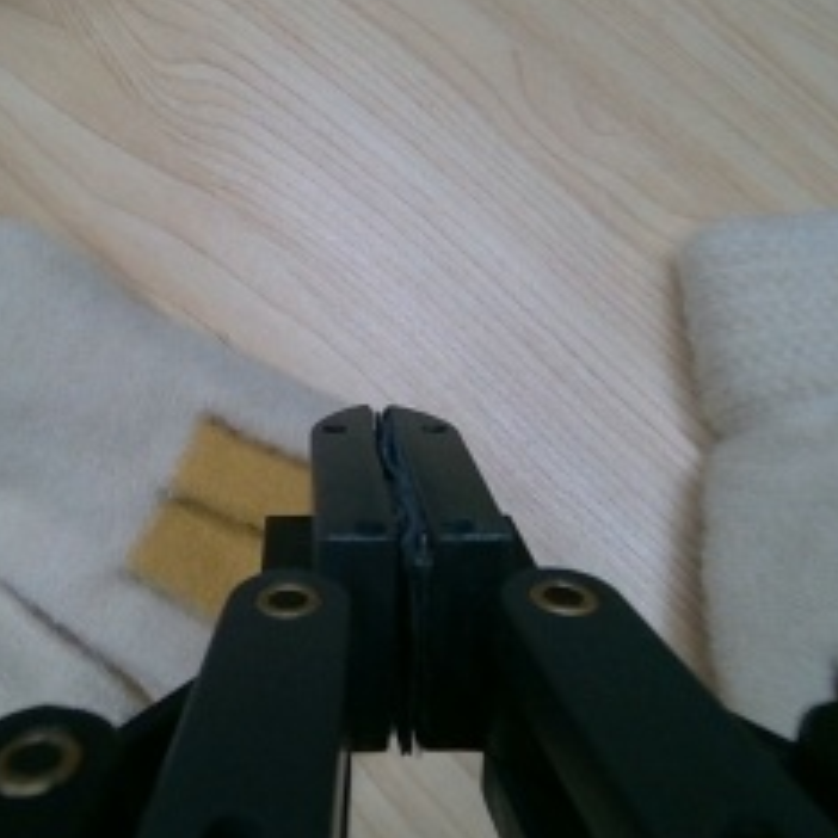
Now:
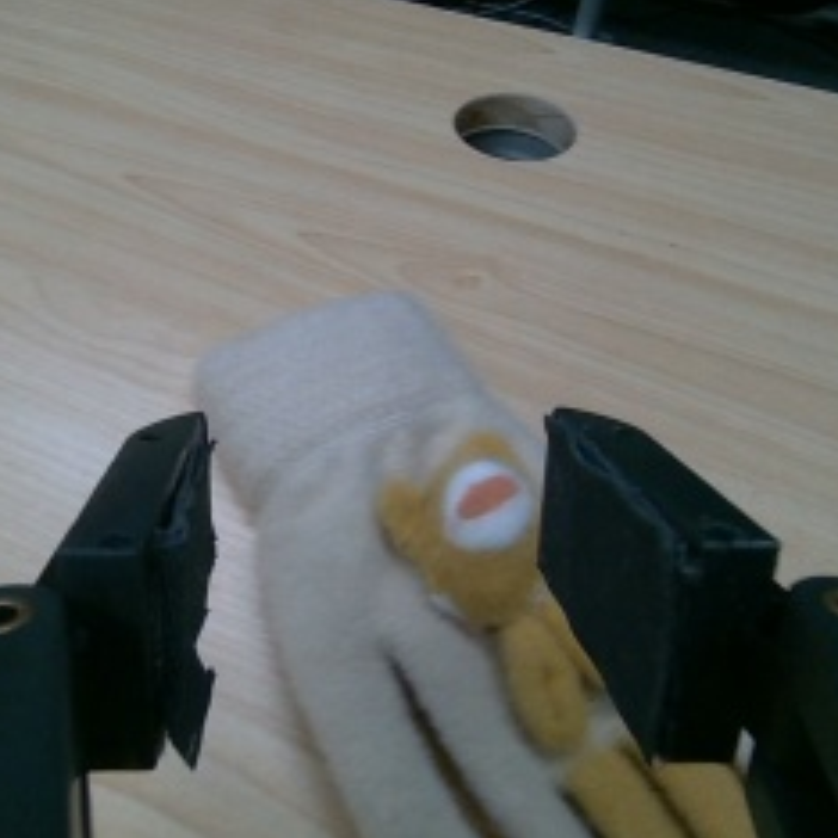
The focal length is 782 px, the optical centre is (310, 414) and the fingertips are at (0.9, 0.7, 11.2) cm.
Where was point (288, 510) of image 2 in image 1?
[768, 455]
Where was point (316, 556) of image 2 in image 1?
[789, 522]
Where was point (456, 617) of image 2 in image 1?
out of view
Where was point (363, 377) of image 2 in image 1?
out of view
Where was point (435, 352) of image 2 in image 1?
out of view
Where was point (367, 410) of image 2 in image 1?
out of view
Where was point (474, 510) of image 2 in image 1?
out of view
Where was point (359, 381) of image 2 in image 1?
out of view
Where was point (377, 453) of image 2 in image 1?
out of view
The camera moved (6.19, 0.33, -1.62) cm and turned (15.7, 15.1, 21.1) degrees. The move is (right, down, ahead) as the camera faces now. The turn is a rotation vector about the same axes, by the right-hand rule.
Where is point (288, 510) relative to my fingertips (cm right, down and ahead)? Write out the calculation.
Same point in image 1: (768, 455)
Lens distortion: small
With the camera's turn undone = (768, 455) rotated by (-15.7, -15.1, -21.1) degrees = (557, 536)
Parallax in x = 557 - 288 = 269 px
Pixels from centre = 557 - 310 = 247 px
Depth = (focal length × move right - pixels from centre × move ahead) / parallax = (782 × 6.19 - 247 × (-1.62)) / 269 = (4840.58 - (-400.14)) / 269 = 5240.72 / 269 = 19.5 cm
Right of the camera = (x - centre x) × depth / focal length = (288 - 310) × 19.5 / 782 = -0.5 cm
Down from the camera = (y - centre y) × depth / focal length = (510 - 414) × 19.5 / 782 = 2.4 cm
From the fingertips = (right, down, depth) - fingertips = (-0.5, 2.4, 19.5) - (0.9, 0.7, 11.2) = (-1.4, 1.7, 8.3) cm
Between the fingers? no
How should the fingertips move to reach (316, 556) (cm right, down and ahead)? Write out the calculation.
Same point in image 1: (789, 522)
Lens distortion: small
With the camera's turn undone = (789, 522) rotated by (-15.7, -15.1, -21.1) degrees = (600, 586)
Parallax in x = 600 - 316 = 284 px
Pixels from centre = 600 - 310 = 290 px
Depth = (focal length × move right - pixels from centre × move ahead) / parallax = (782 × 6.19 - 290 × (-1.62)) / 284 = (4840.58 - (-469.8)) / 284 = 5310.38 / 284 = 18.7 cm
Right of the camera = (x - centre x) × depth / focal length = (316 - 310) × 18.7 / 782 = 0.1 cm
Down from the camera = (y - centre y) × depth / focal length = (556 - 414) × 18.7 / 782 = 3.4 cm
From the fingertips = (right, down, depth) - fingertips = (0.1, 3.4, 18.7) - (0.9, 0.7, 11.2) = (-0.8, 2.7, 7.5) cm
Between the fingers? no
